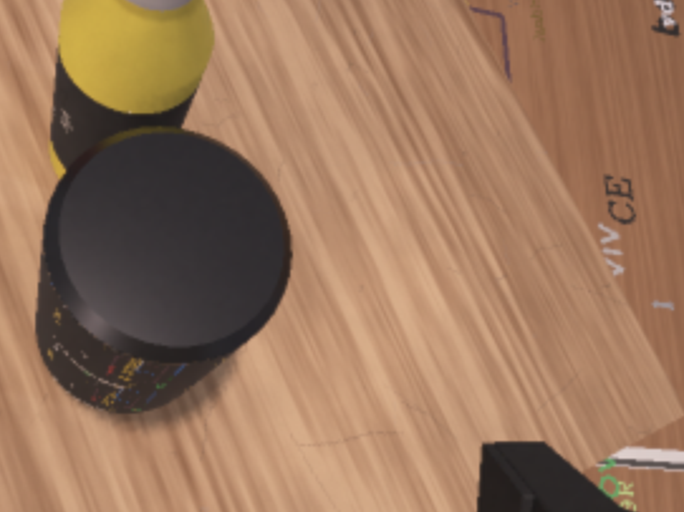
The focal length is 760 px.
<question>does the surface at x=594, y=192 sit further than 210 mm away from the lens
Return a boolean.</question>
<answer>true</answer>
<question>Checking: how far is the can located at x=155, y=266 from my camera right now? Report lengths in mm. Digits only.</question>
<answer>211</answer>
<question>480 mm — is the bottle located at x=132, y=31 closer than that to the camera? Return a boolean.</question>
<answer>true</answer>
